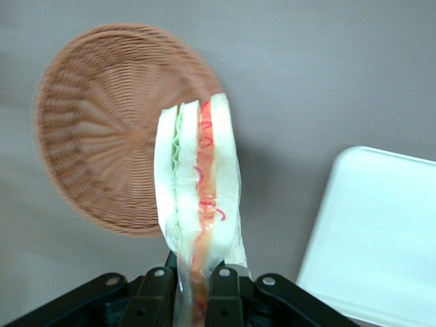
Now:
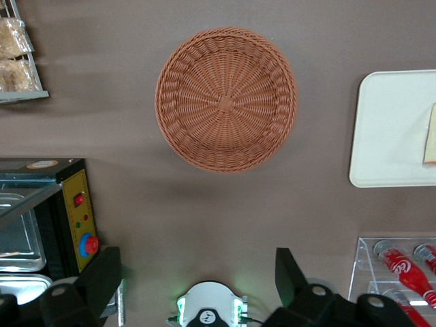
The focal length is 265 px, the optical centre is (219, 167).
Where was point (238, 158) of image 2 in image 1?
[139, 215]
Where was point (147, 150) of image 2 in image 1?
[35, 169]
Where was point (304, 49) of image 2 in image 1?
[266, 86]
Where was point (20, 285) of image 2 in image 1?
out of view
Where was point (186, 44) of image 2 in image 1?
[83, 37]
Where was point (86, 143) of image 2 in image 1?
out of view
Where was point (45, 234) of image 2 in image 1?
out of view
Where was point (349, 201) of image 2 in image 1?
hidden
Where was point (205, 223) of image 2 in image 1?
hidden
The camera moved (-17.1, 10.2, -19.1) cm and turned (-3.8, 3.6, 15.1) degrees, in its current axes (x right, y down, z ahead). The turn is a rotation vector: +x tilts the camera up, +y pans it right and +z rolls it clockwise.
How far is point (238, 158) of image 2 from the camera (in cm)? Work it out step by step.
Match in image 1: (139, 215)
Lens distortion: small
With the camera's turn undone = (139, 215) rotated by (3.8, -3.6, -15.1) degrees = (135, 219)
Disparity in x = 135 - 238 = -103 px
Pixels from centre = 135 - 219 = -84 px
Depth = (focal length * move right - pixels from centre * move ahead) / disparity = (265 * (-17.1) - (-84) * (-19.1)) / (-103) = (-4531.5 - 1604.4) / (-103) = -6135.9 / (-103) = 59.6 cm
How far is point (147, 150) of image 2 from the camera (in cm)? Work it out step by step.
Match in image 1: (35, 169)
Lens distortion: small
With the camera's turn undone = (35, 169) rotated by (3.8, -3.6, -15.1) degrees = (15, 203)
Disparity in x = 15 - 147 = -132 px
Pixels from centre = 15 - 219 = -204 px
Depth = (focal length * move right - pixels from centre * move ahead) / disparity = (265 * (-17.1) - (-204) * (-19.1)) / (-132) = (-4531.5 - 3896.4) / (-132) = -8427.9 / (-132) = 63.8 cm
